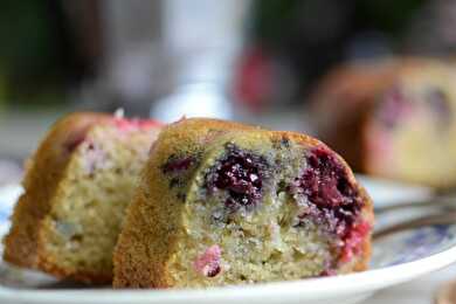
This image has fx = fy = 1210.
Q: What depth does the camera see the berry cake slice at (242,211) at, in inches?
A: 16.5 inches
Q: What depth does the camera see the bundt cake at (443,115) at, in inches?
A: 32.7 inches
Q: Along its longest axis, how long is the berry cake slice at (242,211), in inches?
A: 3.4 inches
